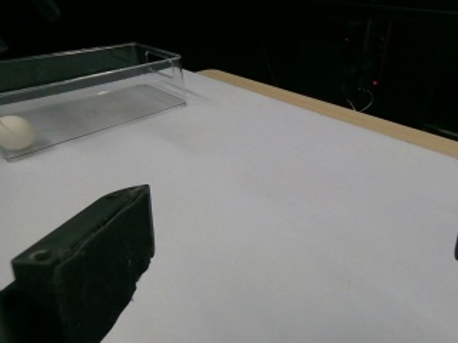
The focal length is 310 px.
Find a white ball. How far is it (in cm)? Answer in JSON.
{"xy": [13, 132], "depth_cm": 36.2}
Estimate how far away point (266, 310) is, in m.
0.206
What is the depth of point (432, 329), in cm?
19.6
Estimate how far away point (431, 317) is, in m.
0.202
